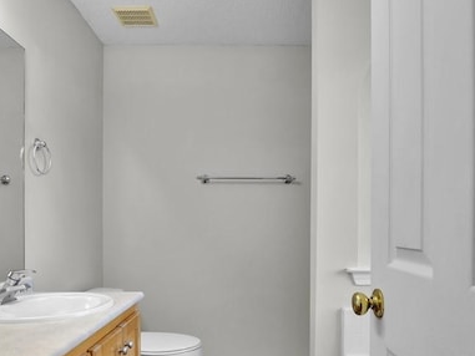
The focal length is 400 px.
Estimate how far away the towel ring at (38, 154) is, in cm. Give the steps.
Edges: (38, 137), (41, 175)
Physical span ~ 19.1 cm
Span in pixels = sqrt((41 - 38)**2 + (175 - 137)**2) = 38 px
Depth = focal length * physical span / span in pixels = 400 * 19.1 / 38 = 201.1 cm
